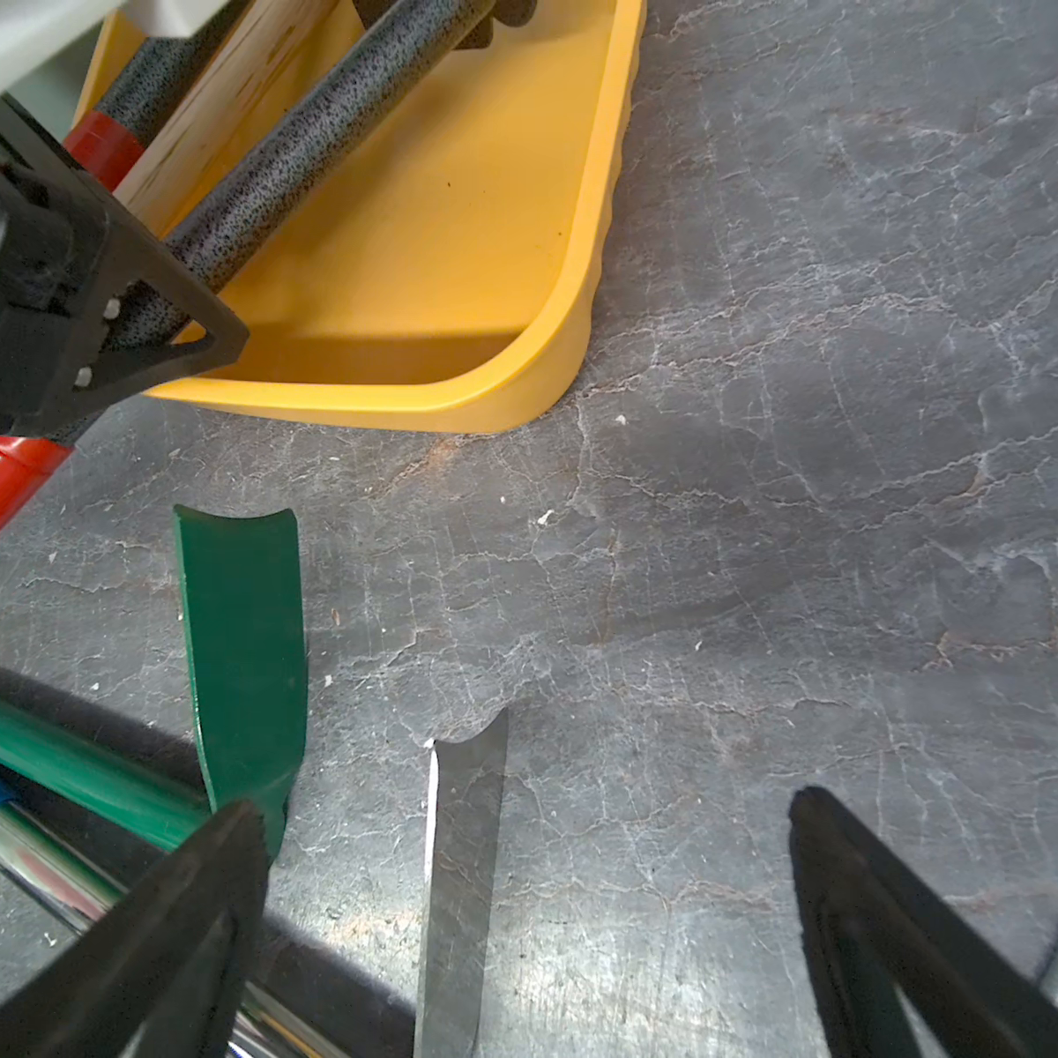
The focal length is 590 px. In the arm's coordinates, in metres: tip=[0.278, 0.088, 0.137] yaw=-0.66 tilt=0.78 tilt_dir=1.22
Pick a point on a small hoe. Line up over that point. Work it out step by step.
Small hoe: at (294, 137)
Going straight down, the gripper lands at: (625, 763)
Gap right in the image ≈ -0.097 m
Gap up in the image ≈ 0.198 m
Image right, in the arm's axes = (cos(yaw), sin(yaw)) = (cos(-0.66), sin(-0.66)) = (0.790, -0.613)
Image up, in the arm's axes = (-sin(yaw), cos(yaw)) = (0.613, 0.790)
Move = gap right × image right + gap up × image up = -0.097 × (0.790, -0.613) + 0.198 × (0.613, 0.790) = (0.045, 0.216) m
New position = tip + move = (0.278, 0.088) + (0.045, 0.216) = (0.323, 0.304) m
Distance to move = √(0.045² + 0.216²) = 0.221 m
Lined up before moving (within 0.02 m)? 0.221 ≥ 0.02, so no
